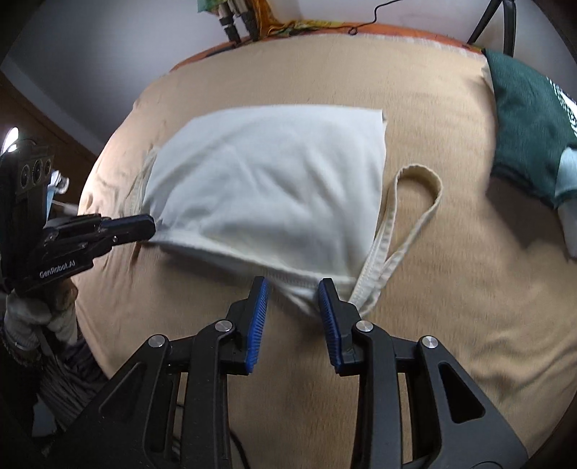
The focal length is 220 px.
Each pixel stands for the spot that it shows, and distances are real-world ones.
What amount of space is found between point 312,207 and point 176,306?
0.434 ft

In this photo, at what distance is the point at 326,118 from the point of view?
15.3 centimetres

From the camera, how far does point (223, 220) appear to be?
5.68 inches

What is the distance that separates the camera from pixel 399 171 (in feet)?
0.467

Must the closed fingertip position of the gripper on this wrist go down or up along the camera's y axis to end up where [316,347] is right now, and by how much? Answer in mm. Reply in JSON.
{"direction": "down", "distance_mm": 32}

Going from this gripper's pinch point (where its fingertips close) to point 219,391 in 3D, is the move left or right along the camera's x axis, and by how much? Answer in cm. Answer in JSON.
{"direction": "left", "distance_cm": 2.1}

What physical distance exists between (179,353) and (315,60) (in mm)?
316

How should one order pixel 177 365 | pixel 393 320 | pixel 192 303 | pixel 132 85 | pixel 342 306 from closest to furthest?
pixel 177 365 → pixel 342 306 → pixel 393 320 → pixel 192 303 → pixel 132 85

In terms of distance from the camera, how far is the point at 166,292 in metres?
0.164

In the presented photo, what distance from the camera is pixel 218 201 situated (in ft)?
0.495

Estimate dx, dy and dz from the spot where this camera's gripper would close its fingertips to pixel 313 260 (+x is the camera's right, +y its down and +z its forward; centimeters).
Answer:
(1.1, -1.9, 0.0)

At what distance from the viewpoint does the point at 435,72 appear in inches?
6.96

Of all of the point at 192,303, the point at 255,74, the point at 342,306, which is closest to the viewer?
the point at 342,306

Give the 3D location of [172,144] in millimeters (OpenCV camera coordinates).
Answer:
(-125, -89, 197)

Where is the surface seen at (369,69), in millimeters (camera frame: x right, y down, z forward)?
(89, -186, 198)

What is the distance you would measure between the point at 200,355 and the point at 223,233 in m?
0.094

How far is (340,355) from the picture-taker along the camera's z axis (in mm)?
67

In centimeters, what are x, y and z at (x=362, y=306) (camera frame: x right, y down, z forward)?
(3.9, 4.2, 11.5)

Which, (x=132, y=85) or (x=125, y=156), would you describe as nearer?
(x=125, y=156)

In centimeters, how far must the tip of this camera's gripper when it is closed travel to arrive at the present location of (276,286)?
1.2

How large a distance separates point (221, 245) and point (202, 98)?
0.233 meters

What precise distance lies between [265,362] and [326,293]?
0.067 m

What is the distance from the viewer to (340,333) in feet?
0.242

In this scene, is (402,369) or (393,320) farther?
(393,320)

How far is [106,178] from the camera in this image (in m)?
0.265

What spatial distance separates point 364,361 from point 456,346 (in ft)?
0.263
